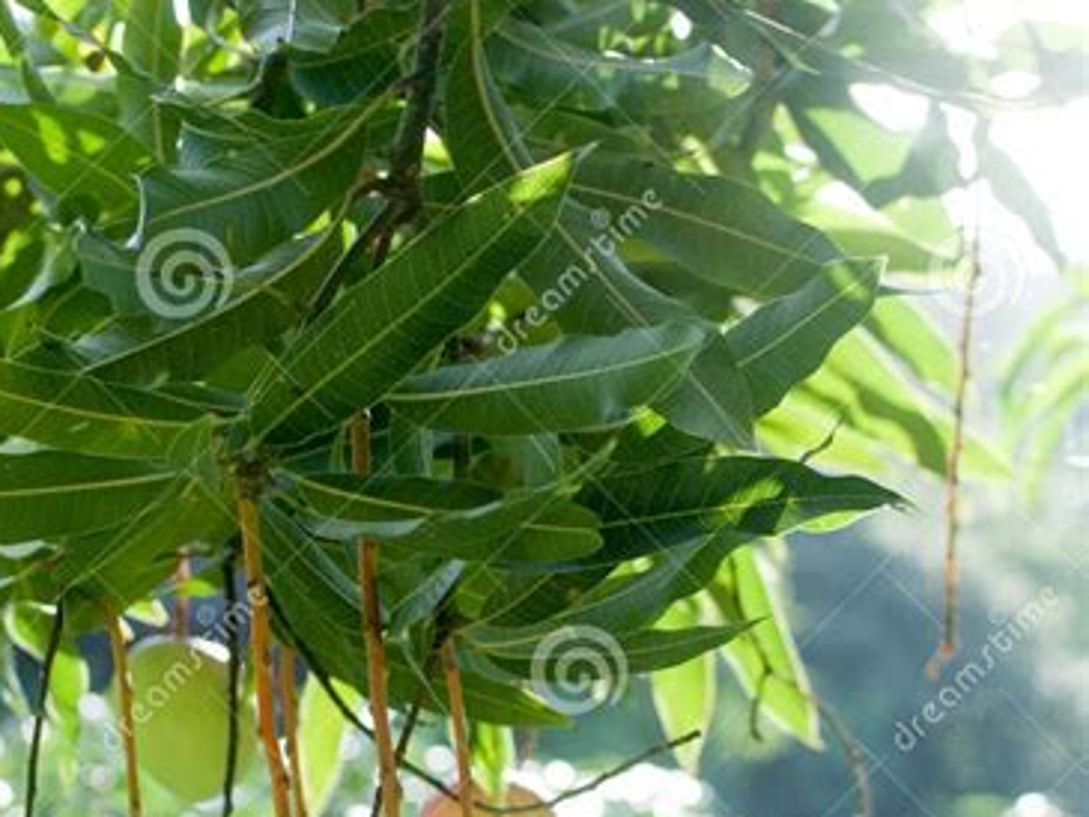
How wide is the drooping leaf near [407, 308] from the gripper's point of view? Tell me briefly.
It measures about 0.03 m.

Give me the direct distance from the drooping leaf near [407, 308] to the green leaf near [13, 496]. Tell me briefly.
My estimate is 0.17 m.

